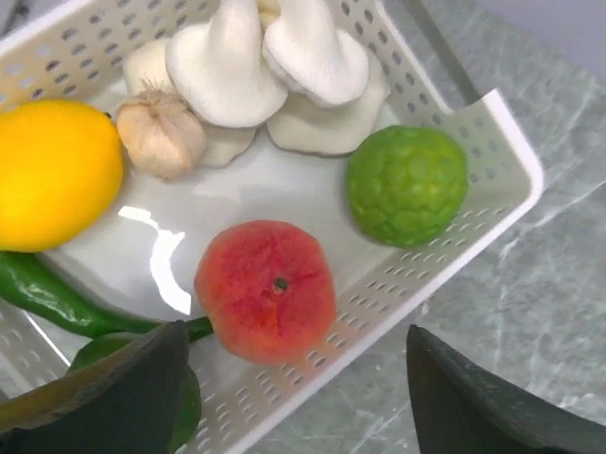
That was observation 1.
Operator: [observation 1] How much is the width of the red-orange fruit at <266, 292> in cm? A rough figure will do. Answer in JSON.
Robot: {"value_cm": 7}
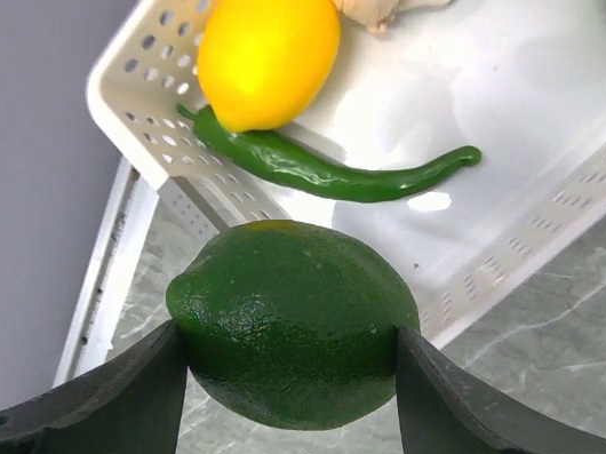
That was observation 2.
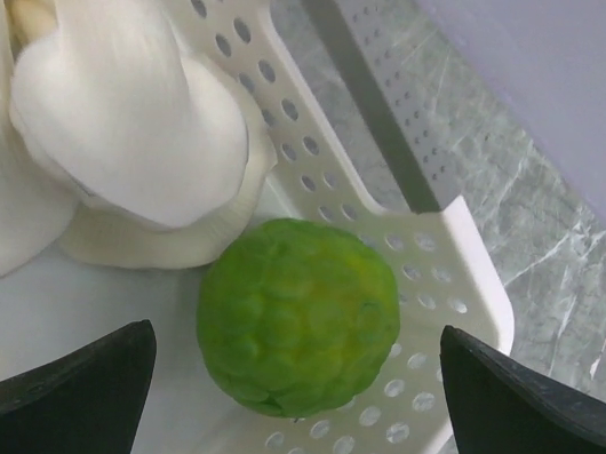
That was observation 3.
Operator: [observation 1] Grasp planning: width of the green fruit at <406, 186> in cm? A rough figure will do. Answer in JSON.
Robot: {"value_cm": 7}
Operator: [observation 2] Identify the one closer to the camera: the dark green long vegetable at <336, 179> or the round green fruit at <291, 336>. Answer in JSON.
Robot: {"value": "round green fruit"}
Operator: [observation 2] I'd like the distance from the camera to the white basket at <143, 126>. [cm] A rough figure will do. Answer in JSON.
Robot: {"value_cm": 25}
